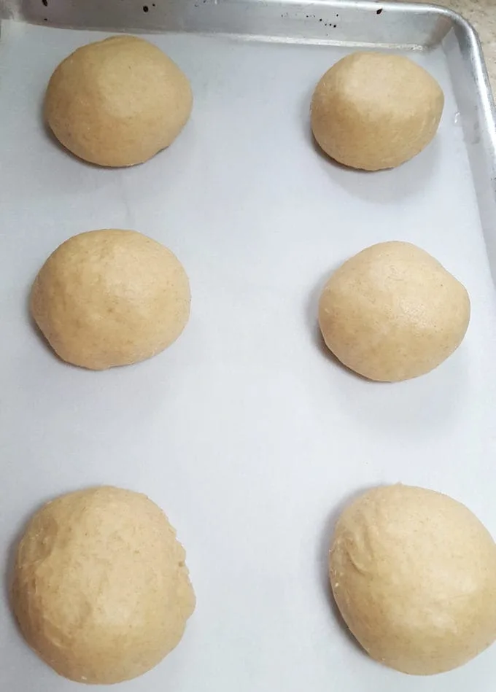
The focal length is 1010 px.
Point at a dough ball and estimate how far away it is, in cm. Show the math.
Pixel: (101, 585)
Opposite edges: (93, 488), (110, 682)
Span in pixels = sqrt((110 - 93)**2 + (682 - 488)**2) = 195 px
True span ~ 9.0 cm
Depth = focal length * true span / span in pixels = 1010 * 9.0 / 195 = 46.6 cm
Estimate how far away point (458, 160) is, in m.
0.613
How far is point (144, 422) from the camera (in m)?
0.526
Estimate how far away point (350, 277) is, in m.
0.535
